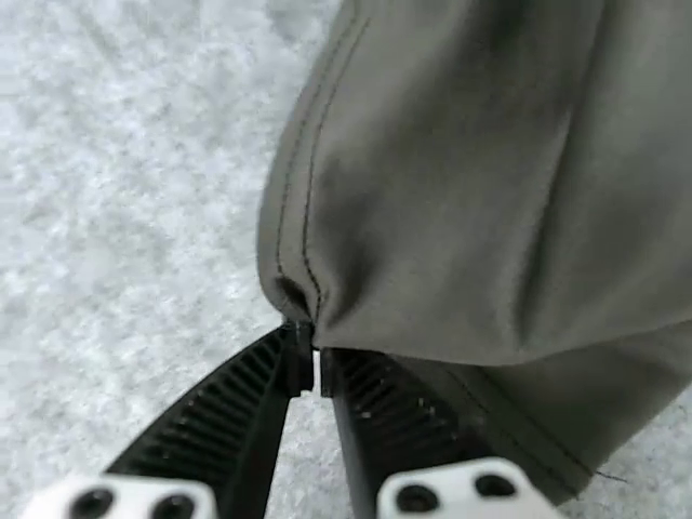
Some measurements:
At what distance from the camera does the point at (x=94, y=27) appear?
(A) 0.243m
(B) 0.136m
B
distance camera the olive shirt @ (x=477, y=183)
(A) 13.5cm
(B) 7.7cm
A
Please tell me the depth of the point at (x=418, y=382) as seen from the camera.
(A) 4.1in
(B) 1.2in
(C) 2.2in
A
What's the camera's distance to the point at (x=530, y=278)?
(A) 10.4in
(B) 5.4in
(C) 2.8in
B
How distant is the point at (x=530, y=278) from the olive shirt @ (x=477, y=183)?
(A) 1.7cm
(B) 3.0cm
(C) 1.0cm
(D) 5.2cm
B
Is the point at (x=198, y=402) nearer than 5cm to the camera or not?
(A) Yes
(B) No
B
